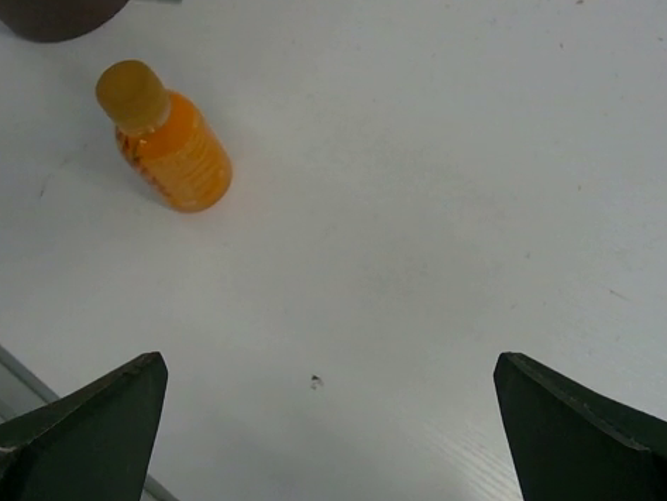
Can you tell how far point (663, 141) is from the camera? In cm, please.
Roughly 39.5 cm from the viewpoint.

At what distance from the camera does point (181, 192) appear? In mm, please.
411 mm or so.

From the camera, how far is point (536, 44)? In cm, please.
About 44.8 cm from the camera.

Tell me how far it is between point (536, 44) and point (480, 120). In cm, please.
It's about 8.4 cm.

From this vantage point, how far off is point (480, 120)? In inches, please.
Close to 16.9 in.

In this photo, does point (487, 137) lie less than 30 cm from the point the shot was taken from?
No

